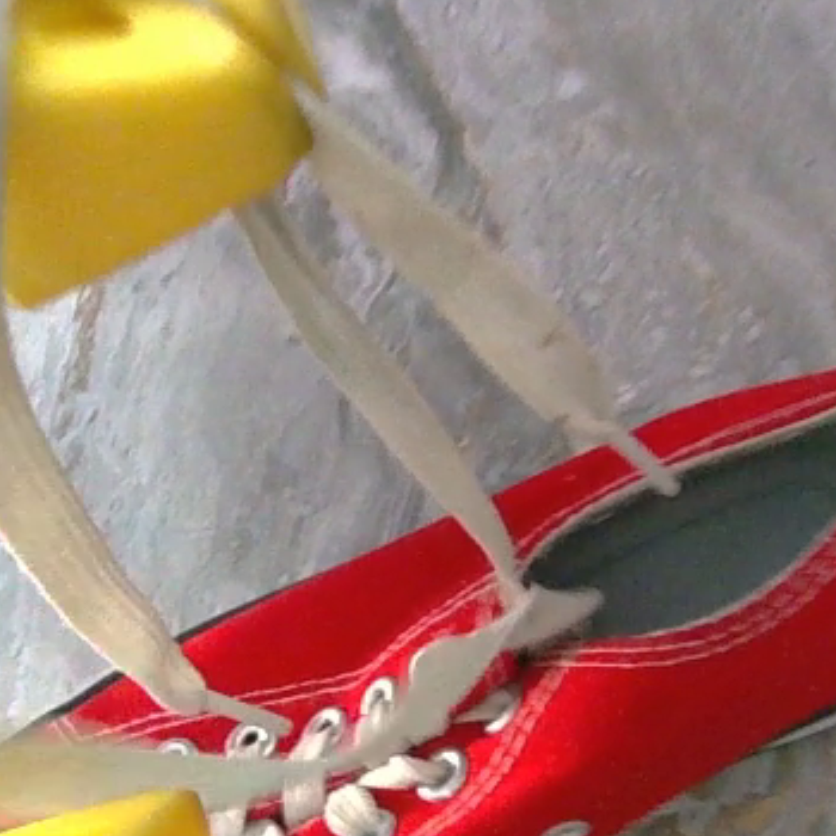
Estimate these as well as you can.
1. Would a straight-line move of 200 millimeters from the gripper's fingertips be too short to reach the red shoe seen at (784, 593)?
No
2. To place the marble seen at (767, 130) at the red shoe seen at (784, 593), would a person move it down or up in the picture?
down
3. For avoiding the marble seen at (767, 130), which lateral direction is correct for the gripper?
left
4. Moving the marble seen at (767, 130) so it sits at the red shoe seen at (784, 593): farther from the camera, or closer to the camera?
closer
